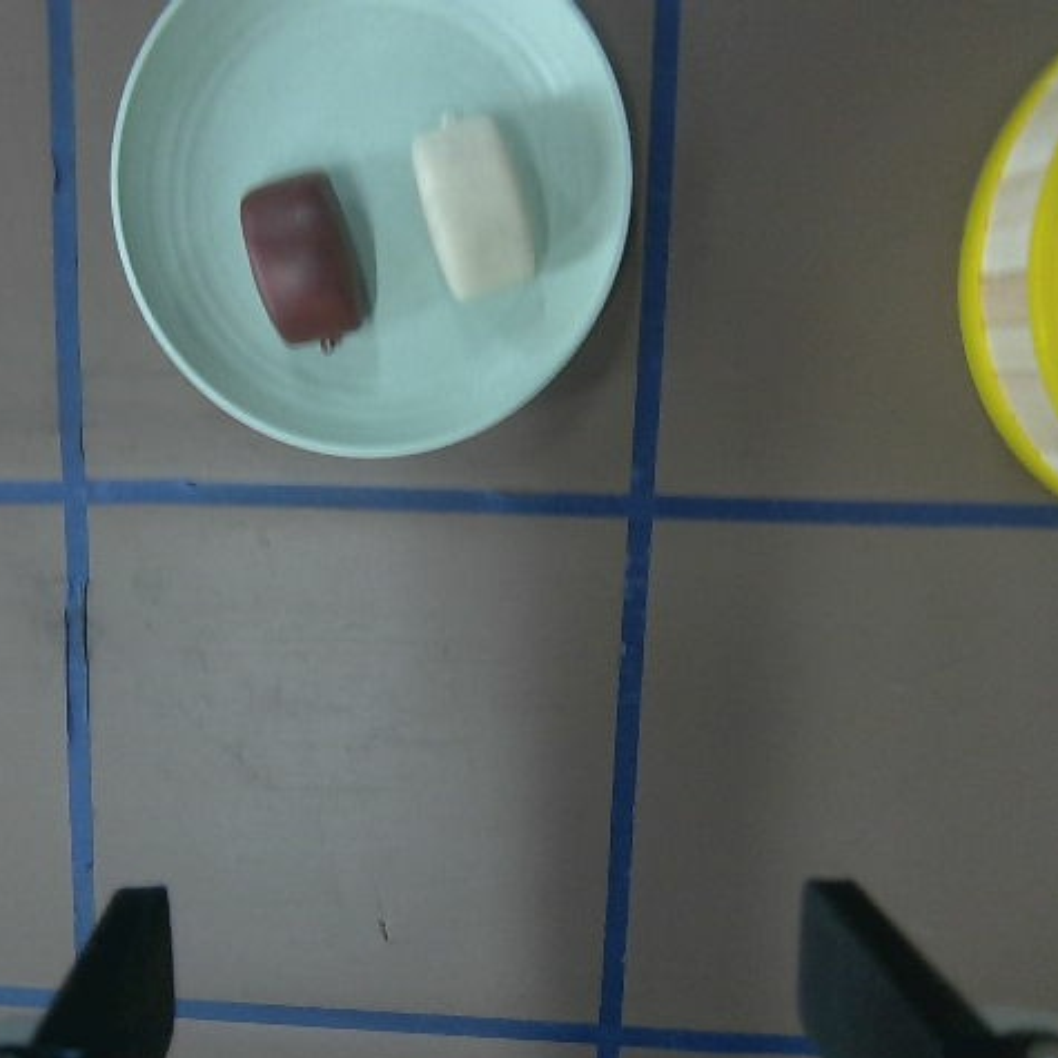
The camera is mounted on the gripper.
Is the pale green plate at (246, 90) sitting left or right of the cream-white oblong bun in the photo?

Left

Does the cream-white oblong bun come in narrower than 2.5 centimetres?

No

